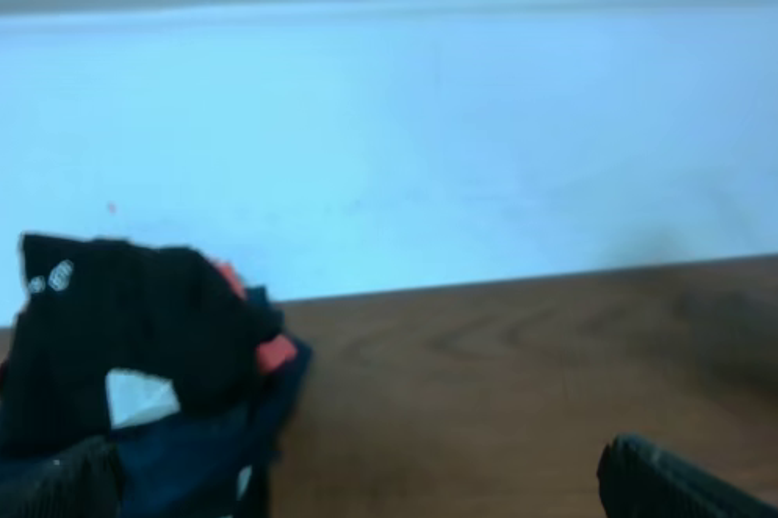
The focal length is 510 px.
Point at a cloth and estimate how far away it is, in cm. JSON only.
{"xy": [135, 310], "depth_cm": 45.7}
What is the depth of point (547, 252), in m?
0.69
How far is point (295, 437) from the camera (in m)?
0.54
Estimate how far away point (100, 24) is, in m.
0.45
